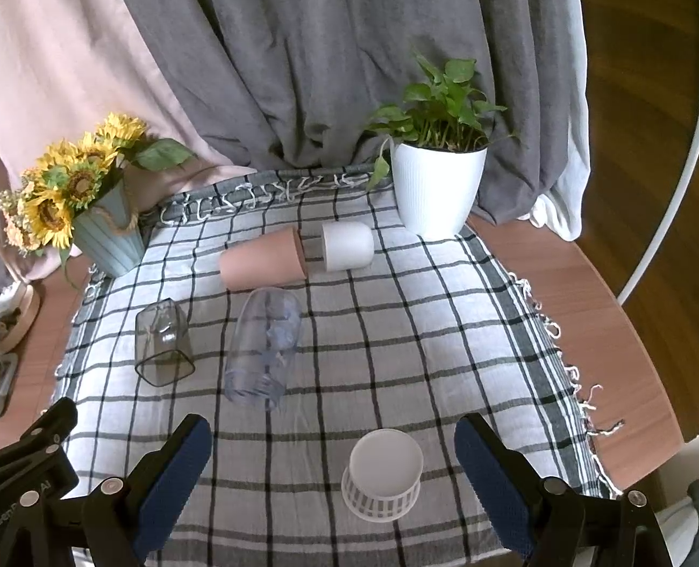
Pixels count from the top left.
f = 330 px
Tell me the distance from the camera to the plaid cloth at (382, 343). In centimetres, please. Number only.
38.0

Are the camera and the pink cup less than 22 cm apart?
no

